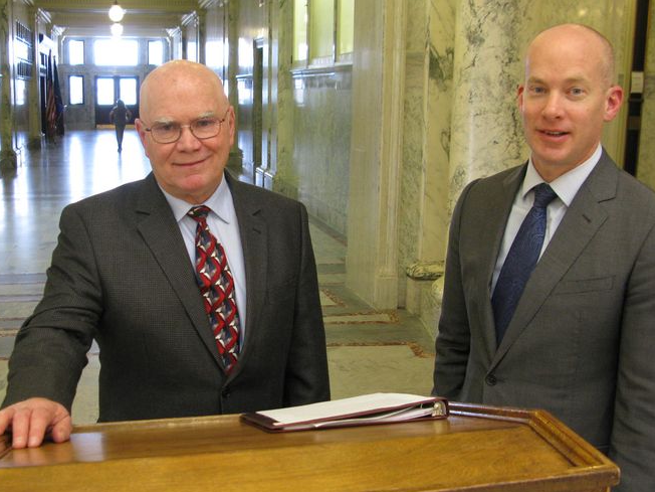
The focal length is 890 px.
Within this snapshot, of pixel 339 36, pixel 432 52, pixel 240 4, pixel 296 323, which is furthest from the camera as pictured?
pixel 240 4

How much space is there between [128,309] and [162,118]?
1.54 ft

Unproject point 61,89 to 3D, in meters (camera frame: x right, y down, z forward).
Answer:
(-12.44, -7.34, 41.37)

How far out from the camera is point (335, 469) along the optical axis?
4.23 ft

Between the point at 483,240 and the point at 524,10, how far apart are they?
3.40m

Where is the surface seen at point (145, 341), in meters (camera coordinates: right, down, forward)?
(-0.45, 0.23, 2.16)

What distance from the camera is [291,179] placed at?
14.3 m

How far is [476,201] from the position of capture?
2300 mm

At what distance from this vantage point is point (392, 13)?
22.9 ft

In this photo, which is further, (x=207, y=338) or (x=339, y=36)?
(x=339, y=36)

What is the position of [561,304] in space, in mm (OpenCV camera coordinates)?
(529, 132, 2034)

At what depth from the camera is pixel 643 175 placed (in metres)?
9.66

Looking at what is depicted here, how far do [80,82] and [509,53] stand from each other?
129 feet

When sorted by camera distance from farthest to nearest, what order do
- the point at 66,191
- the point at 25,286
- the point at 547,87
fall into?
the point at 66,191, the point at 25,286, the point at 547,87

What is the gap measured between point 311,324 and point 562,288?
69 cm

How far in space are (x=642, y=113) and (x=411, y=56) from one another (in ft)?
12.2

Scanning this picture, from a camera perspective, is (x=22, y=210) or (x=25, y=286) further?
(x=22, y=210)

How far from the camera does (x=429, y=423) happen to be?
1582 mm

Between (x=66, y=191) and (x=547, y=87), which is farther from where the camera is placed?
(x=66, y=191)

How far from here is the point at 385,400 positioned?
65.0 inches

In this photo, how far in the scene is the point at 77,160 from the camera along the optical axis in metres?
22.2

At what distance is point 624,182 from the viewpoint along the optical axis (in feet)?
6.75

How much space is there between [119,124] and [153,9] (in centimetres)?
374
